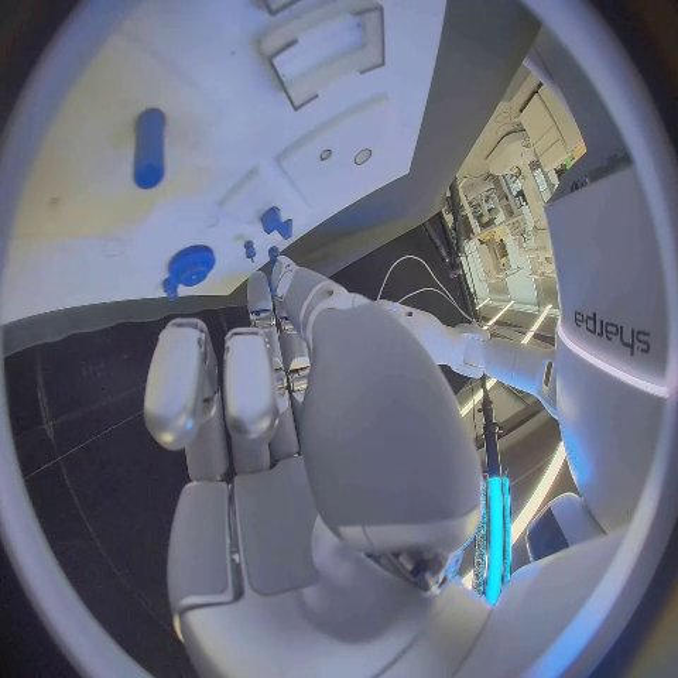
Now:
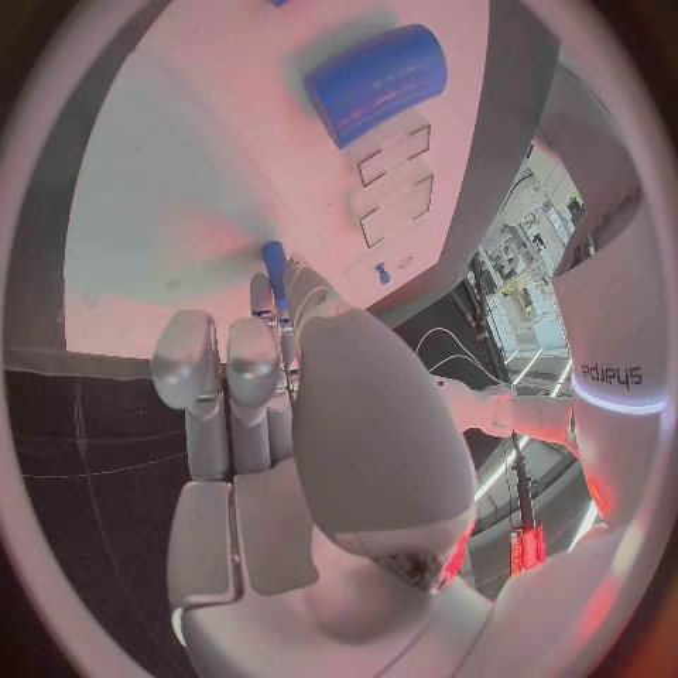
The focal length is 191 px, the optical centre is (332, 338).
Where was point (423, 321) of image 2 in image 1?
[393, 250]
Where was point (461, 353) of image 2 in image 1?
[433, 287]
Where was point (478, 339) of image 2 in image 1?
[451, 276]
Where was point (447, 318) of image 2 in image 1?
[419, 247]
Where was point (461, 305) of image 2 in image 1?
[435, 239]
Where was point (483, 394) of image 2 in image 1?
[455, 331]
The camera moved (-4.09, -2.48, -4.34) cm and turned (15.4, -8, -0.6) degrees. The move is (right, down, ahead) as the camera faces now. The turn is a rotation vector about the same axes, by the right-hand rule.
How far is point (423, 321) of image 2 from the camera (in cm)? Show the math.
Same point in image 1: (393, 250)
Lens distortion: too large to triangulate
Depth ≈ 74.1 cm
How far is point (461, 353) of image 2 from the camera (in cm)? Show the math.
Same point in image 1: (433, 287)
Lens distortion: too large to triangulate
Depth ≈ 66.6 cm
